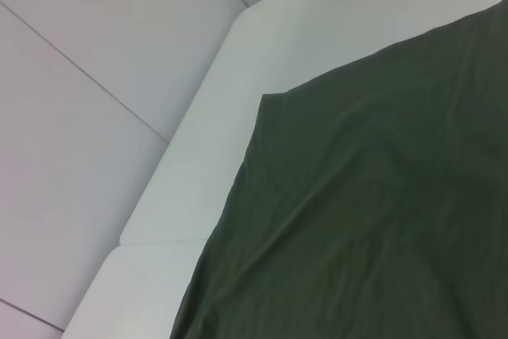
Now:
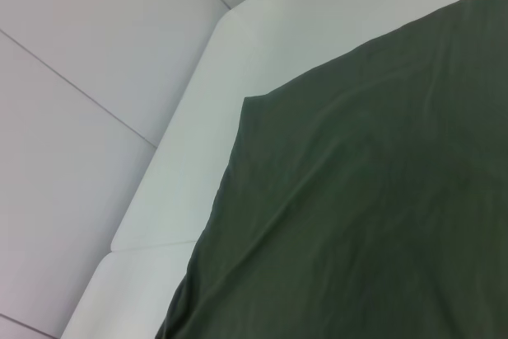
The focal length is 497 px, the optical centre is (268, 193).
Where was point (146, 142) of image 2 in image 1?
[159, 136]
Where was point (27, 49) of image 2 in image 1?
[45, 37]
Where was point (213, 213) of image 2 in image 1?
[226, 211]
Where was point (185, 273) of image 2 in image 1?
[194, 272]
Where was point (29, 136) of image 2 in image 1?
[42, 125]
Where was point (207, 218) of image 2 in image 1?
[219, 217]
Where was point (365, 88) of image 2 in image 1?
[388, 93]
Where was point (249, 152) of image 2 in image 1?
[265, 152]
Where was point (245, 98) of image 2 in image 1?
[263, 95]
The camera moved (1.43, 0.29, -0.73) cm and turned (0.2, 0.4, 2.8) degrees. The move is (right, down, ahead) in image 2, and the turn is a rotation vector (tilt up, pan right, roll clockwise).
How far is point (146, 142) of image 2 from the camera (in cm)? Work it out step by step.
Same point in image 1: (159, 136)
Lens distortion: small
With the camera's turn undone = (159, 136) rotated by (-0.2, -0.4, -2.8) degrees = (153, 143)
Disparity in x = 153 - 146 = 7 px, too small to triangulate
Depth by eye ≈ 94.8 cm
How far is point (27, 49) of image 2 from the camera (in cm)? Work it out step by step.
Same point in image 1: (45, 37)
Lens distortion: small
With the camera's turn undone = (45, 37) rotated by (-0.2, -0.4, -2.8) degrees = (34, 50)
Disparity in x = 34 - 27 = 7 px, too small to triangulate
Depth by eye ≈ 82.0 cm
